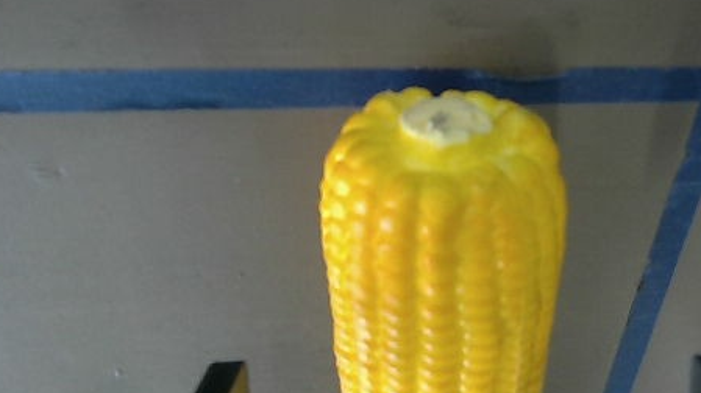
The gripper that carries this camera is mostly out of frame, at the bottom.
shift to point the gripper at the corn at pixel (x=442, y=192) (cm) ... 0.6 to the left, 4.7 up
